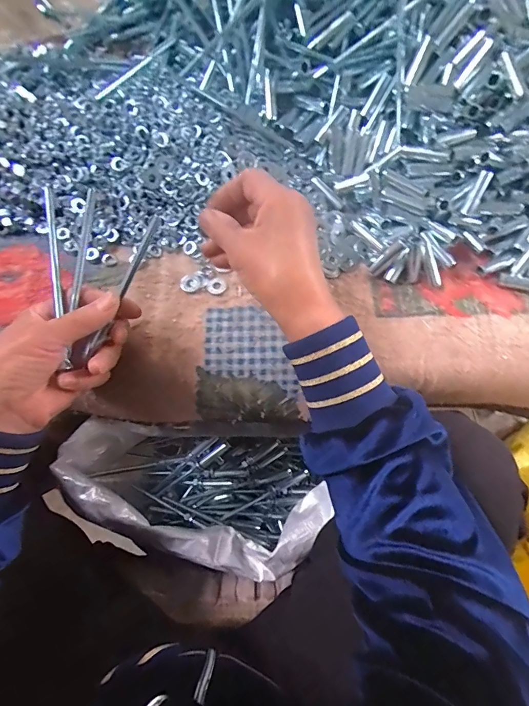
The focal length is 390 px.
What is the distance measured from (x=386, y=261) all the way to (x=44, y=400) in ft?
1.014

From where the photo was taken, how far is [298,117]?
428 millimetres

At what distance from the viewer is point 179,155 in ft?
1.239

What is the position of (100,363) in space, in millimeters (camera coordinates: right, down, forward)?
(-121, 8, 290)

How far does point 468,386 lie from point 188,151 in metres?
0.348

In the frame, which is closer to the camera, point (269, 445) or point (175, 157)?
point (175, 157)

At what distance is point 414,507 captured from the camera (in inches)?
9.28

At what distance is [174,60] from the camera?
437mm

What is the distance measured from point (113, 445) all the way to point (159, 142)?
331 millimetres

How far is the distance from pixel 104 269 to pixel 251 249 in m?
0.177

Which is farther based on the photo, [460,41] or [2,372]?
[460,41]

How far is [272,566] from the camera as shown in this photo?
0.389 meters

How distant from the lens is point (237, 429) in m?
0.469

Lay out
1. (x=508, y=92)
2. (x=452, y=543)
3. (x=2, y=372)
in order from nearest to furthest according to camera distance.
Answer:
(x=452, y=543), (x=2, y=372), (x=508, y=92)

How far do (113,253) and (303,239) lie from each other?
210 millimetres

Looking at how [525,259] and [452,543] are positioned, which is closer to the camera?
[452,543]

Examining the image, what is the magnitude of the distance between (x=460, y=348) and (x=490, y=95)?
23.5 cm

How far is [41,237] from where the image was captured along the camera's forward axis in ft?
1.240

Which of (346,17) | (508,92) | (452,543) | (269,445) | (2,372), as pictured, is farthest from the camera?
(269,445)

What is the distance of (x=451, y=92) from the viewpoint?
0.371 metres

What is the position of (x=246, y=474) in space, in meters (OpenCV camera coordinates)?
(-0.024, 0.160, 0.519)

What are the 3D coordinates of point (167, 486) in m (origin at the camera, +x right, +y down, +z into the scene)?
(-0.126, 0.173, 0.514)

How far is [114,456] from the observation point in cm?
48.2
